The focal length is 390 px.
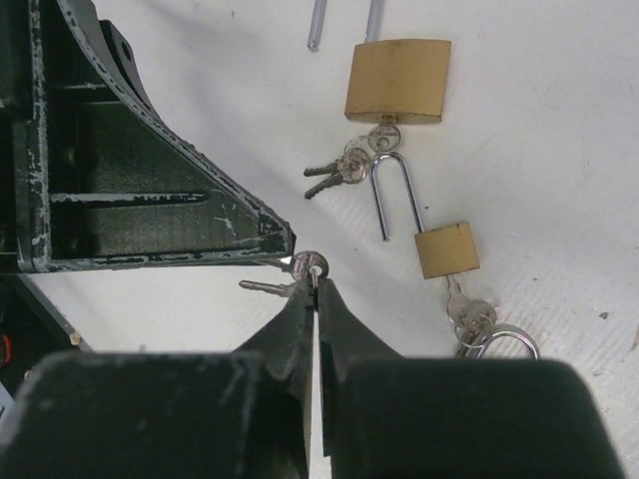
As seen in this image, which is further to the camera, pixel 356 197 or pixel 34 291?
pixel 34 291

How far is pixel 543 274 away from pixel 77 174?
0.714ft

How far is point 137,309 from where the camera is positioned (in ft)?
0.95

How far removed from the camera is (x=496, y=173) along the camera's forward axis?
0.21 meters

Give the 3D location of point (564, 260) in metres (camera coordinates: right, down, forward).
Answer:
(0.127, 0.010, 0.201)

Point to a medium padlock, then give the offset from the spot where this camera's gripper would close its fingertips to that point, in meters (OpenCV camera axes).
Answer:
(446, 249), offset (0.069, -0.013, 0.059)

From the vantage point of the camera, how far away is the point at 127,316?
0.29 metres

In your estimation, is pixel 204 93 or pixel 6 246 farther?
pixel 204 93

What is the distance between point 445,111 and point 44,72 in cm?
19.4

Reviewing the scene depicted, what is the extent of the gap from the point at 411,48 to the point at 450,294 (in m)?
0.14

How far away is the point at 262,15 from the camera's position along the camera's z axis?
0.28 meters

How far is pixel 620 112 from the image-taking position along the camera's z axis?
0.651 feet

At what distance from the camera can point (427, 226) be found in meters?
0.23

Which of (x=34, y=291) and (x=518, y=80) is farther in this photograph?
(x=34, y=291)

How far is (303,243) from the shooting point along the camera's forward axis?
24.9 centimetres

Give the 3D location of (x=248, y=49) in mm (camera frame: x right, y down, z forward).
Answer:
(-52, -138, 277)

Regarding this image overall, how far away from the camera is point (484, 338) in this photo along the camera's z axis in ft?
0.68

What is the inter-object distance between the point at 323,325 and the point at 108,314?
26.1 cm

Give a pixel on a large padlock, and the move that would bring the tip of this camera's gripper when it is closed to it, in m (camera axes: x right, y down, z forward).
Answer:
(397, 80), offset (0.045, -0.110, 0.072)
